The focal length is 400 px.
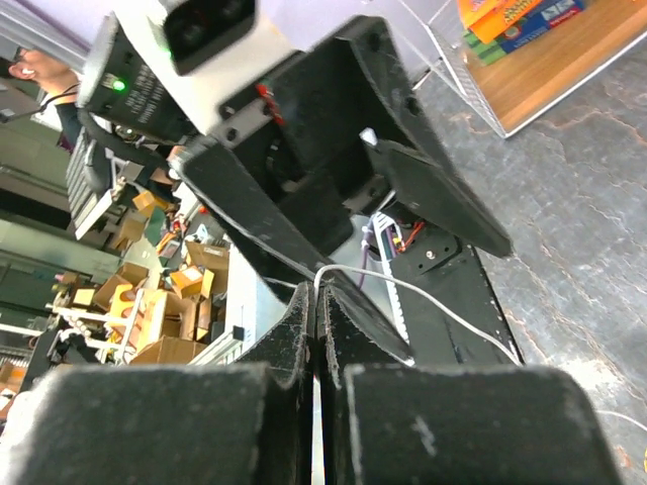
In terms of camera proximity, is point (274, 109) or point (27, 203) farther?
point (27, 203)

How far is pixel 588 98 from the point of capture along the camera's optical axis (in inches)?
16.00

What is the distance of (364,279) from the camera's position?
0.58 m

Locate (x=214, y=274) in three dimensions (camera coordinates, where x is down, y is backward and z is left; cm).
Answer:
(20.8, -263.8, 71.3)

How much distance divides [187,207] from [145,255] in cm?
364.1

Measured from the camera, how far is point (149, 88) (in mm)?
203

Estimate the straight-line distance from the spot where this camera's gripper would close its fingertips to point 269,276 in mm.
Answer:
52

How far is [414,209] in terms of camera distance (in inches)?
8.48

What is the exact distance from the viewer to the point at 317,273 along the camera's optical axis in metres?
0.15

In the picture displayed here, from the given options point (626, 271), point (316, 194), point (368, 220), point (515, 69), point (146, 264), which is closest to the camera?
point (316, 194)

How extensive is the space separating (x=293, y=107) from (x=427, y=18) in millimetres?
584

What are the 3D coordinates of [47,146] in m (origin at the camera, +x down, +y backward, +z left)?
(-1.122, -4.512, 3.172)

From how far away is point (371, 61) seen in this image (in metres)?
0.17

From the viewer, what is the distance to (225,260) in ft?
9.23

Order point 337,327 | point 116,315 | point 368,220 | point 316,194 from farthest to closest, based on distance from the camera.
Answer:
point 116,315 → point 368,220 → point 316,194 → point 337,327

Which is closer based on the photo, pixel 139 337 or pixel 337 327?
pixel 337 327

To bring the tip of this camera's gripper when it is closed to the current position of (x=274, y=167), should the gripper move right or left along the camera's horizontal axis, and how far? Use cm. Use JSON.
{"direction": "left", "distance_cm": 2.0}

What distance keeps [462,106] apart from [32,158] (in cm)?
528.8

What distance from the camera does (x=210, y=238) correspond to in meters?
3.30

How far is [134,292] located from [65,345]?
1925 mm

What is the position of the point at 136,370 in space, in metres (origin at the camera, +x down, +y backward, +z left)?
(0.011, -0.034, 0.016)

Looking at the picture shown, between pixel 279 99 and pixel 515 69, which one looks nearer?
pixel 279 99

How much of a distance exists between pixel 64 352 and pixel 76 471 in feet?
3.49

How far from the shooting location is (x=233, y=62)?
0.17m

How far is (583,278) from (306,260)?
1.011ft

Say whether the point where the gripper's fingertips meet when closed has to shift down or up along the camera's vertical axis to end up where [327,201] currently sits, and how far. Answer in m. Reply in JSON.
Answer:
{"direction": "up", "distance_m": 0.040}

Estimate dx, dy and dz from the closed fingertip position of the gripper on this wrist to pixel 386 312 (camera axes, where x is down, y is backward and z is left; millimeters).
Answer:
(74, -373, -88)
